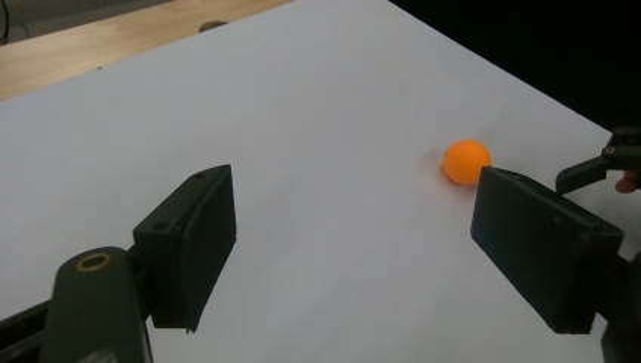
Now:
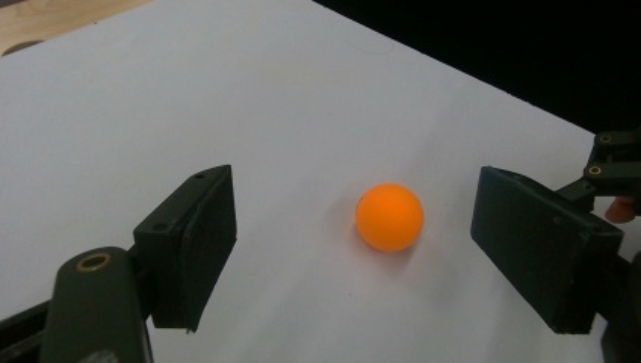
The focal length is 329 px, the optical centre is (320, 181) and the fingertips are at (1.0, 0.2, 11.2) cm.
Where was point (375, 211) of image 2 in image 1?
[458, 156]
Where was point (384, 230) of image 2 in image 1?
[464, 168]
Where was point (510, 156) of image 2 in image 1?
[554, 145]
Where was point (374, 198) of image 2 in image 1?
[457, 149]
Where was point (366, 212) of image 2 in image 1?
[452, 158]
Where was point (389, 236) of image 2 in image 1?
[467, 173]
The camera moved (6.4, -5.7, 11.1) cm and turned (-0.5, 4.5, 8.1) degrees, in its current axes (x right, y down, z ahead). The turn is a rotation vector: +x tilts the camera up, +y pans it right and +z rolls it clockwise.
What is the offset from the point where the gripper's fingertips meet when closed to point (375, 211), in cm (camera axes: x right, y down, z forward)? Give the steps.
Same point in image 1: (458, 156)
Lens distortion: small
Without the rotation = (458, 156) rotated by (0.5, -4.5, -8.1) degrees = (424, 137)
Disparity in y = 137 - 211 = -74 px
Pixels from centre = 137 - 181 = -44 px
Depth = (focal length * move down - pixels from centre * move ahead) / disparity = (329 * (-5.7) - (-44) * 11.1) / (-74) = (-1875.3 - (-488.4)) / (-74) = -1386.9 / (-74) = 18.7 cm
Right of the camera = (x - centre x) * depth / focal length = (375 - 320) * 18.7 / 329 = 3.1 cm
Down from the camera = (y - centre y) * depth / focal length = (211 - 181) * 18.7 / 329 = 1.7 cm
From the fingertips = (right, down, depth) - fingertips = (3.1, 1.7, 18.7) - (1.0, 0.2, 11.2) = (2.1, 1.5, 7.5) cm
Would the fingertips close on that exact spot? no
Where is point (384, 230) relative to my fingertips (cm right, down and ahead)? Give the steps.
Same point in image 1: (464, 168)
Lens distortion: small
Without the rotation = (464, 168) rotated by (0.5, -4.5, -8.1) degrees = (431, 148)
Disparity in y = 148 - 230 = -82 px
Pixels from centre = 148 - 181 = -33 px
Depth = (focal length * move down - pixels from centre * move ahead) / disparity = (329 * (-5.7) - (-33) * 11.1) / (-82) = (-1875.3 - (-366.3)) / (-82) = -1509 / (-82) = 18.4 cm
Right of the camera = (x - centre x) * depth / focal length = (384 - 320) * 18.4 / 329 = 3.6 cm
Down from the camera = (y - centre y) * depth / focal length = (230 - 181) * 18.4 / 329 = 2.7 cm
From the fingertips = (right, down, depth) - fingertips = (3.6, 2.7, 18.4) - (1.0, 0.2, 11.2) = (2.6, 2.5, 7.2) cm
Would the fingertips close on that exact spot? no
